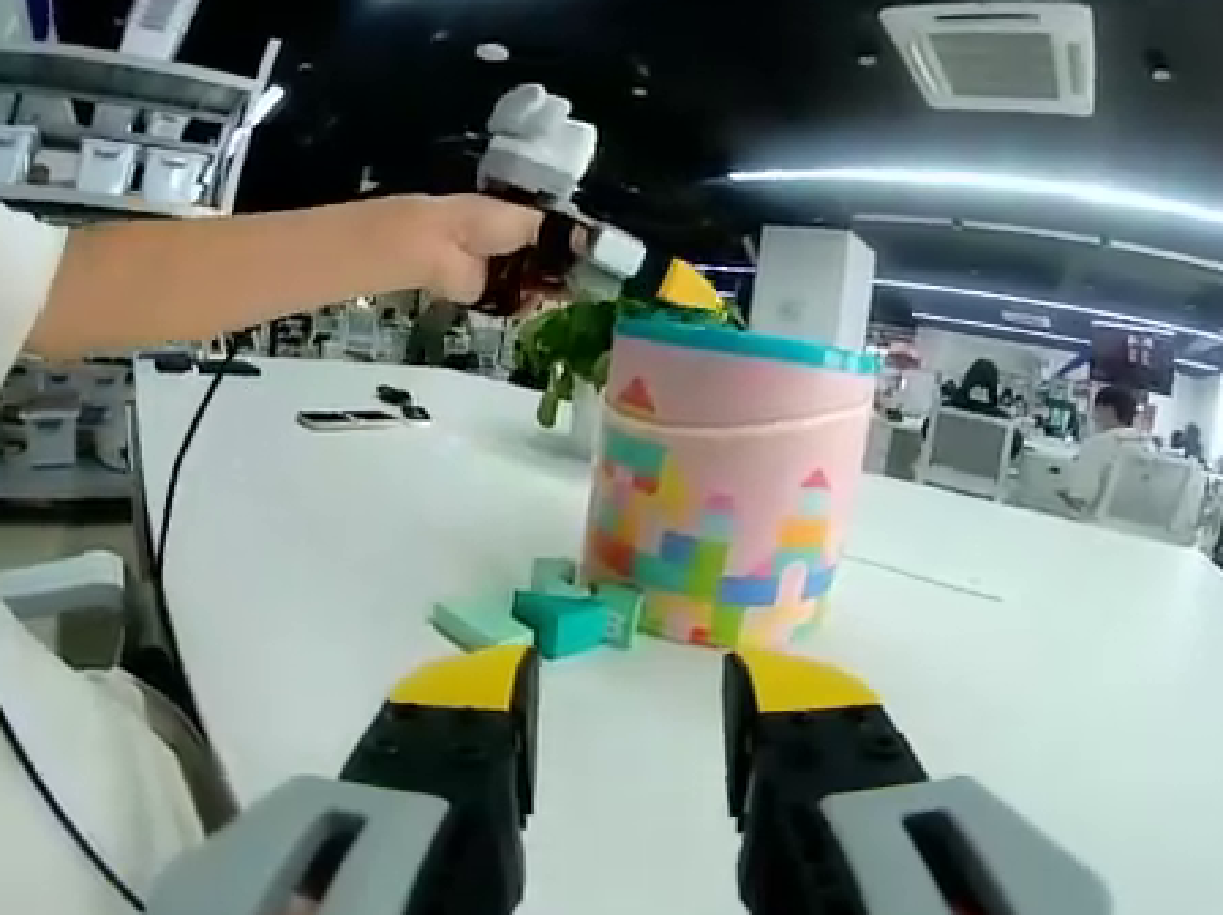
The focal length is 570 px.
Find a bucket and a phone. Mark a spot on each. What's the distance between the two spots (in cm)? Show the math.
Bucket: at (731, 453), depth ≈ 33.5 cm
Phone: at (325, 423), depth ≈ 79.3 cm
Offset in the image plane ≈ 50.1 cm
Depth offset = 79.3 - 33.5 = 45.8 cm
Distance = √(offset in the image plane² + depth offset²) = √(50.1² + 45.8²) = 67.9 cm
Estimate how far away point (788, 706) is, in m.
0.082
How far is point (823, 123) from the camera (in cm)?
330.8
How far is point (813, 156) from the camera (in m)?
3.830
